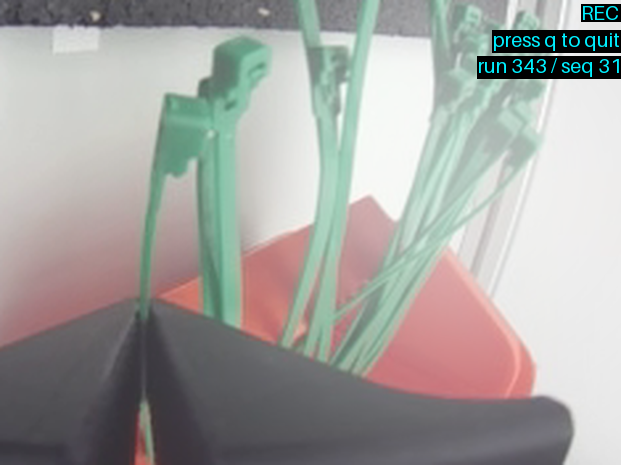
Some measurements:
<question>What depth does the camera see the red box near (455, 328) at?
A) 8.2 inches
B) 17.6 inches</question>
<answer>A</answer>
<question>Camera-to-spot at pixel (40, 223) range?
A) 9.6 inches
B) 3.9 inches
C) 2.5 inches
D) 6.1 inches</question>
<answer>D</answer>
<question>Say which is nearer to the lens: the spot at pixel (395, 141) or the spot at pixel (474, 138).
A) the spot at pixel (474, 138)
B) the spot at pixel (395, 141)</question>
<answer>A</answer>
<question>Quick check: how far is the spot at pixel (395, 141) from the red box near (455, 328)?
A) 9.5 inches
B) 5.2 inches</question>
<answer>B</answer>
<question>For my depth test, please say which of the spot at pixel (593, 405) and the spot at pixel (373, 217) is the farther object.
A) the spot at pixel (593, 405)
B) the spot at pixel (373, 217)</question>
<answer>A</answer>
